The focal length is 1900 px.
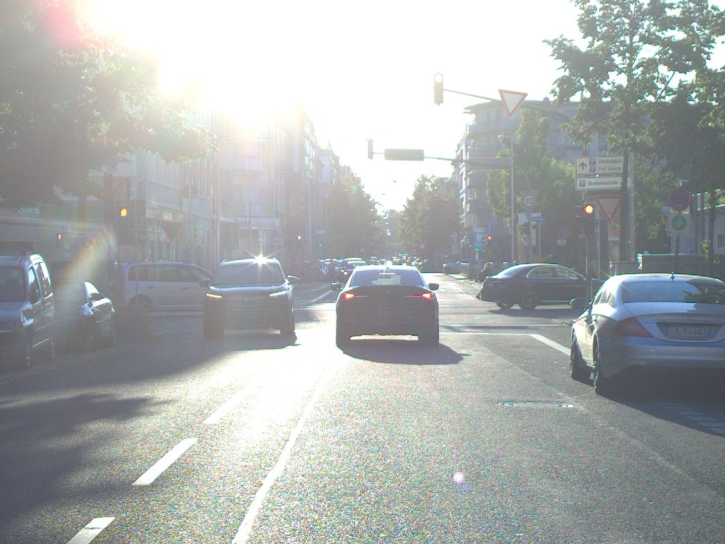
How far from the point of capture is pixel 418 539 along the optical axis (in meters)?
10.0

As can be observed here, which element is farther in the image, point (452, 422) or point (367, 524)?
point (452, 422)

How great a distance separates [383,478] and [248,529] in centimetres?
233

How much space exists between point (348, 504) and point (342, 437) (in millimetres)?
4110

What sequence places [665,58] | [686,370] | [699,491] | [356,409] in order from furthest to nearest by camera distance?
[665,58] > [686,370] > [356,409] > [699,491]

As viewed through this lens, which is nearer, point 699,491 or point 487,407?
point 699,491

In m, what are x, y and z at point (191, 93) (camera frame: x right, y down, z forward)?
(-3.54, -3.67, 39.44)

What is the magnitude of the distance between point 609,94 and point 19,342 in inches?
796

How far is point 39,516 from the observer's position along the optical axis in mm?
11081

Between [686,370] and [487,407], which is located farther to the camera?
[686,370]

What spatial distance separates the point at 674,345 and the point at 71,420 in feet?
22.6

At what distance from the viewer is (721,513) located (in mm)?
11343

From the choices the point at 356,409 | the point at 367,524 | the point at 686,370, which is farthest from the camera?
the point at 686,370

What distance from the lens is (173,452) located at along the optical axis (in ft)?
47.2

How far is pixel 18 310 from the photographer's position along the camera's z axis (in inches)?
1090

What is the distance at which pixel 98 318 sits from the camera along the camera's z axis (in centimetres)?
3370

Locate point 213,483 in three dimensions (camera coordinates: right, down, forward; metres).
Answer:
(-0.97, 1.36, 12.29)

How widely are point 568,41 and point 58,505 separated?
35.6m

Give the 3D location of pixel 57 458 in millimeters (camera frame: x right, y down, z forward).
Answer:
(-2256, 1371, 14102)

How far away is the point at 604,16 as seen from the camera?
1762 inches

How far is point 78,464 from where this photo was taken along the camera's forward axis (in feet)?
45.5

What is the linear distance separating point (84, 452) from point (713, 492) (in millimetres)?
4908

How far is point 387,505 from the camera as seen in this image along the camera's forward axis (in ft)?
37.0
